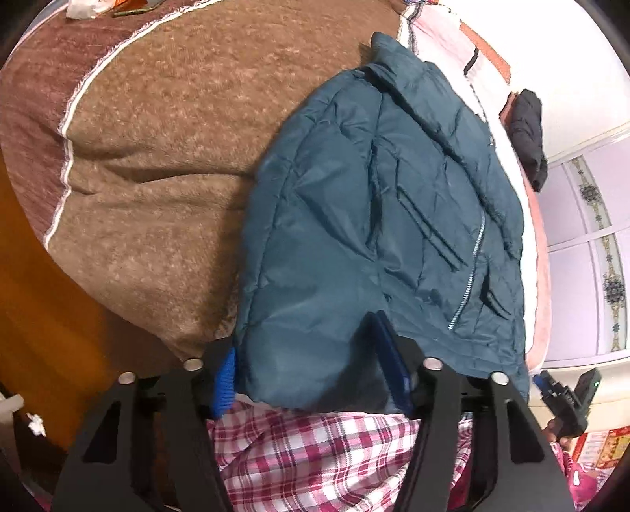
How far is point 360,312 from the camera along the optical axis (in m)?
0.118

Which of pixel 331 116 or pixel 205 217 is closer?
pixel 205 217

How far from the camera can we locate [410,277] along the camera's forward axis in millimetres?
174

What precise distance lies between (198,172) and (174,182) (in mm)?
19

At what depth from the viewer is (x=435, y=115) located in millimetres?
230

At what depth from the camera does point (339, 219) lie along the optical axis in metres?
0.136

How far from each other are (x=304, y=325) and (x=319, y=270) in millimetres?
27

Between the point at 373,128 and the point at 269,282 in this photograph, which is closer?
the point at 269,282

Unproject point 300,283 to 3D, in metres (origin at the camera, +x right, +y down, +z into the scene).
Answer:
(-0.005, 0.011, 0.109)

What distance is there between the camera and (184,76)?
0.144 metres

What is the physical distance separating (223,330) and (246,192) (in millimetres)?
94

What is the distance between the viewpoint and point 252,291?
10.4 centimetres

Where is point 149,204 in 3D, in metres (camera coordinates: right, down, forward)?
(-0.109, -0.036, 0.132)

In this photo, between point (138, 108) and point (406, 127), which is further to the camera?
point (406, 127)

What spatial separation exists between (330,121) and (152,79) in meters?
0.162

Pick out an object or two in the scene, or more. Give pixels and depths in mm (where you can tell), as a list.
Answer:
- brown blanket (165, 138): 137 mm
- teal padded jacket (378, 221)

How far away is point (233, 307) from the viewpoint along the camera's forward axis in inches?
5.34

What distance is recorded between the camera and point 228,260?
0.143 meters
